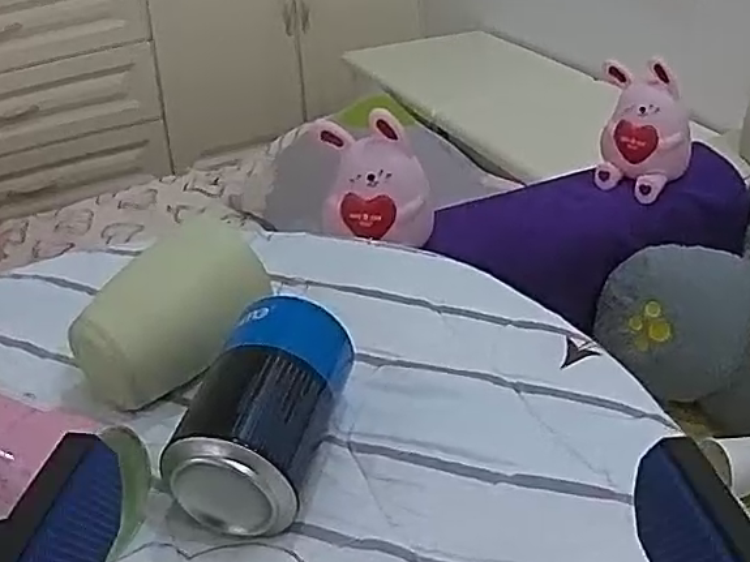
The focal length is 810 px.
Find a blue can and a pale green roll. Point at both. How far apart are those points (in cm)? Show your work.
Blue can: pixel (232, 466), depth: about 32.5 cm
Pale green roll: pixel (167, 313), depth: about 42.5 cm
Offset across the image: about 7.6 cm
Depth offset = 42.5 - 32.5 = 10.0 cm
Total distance = sqrt(offset across the image^2 + depth offset^2) = sqrt(7.6^2 + 10.0^2) = 12.6 cm
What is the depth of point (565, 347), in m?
0.46
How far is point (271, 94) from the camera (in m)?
2.21
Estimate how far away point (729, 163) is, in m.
0.98
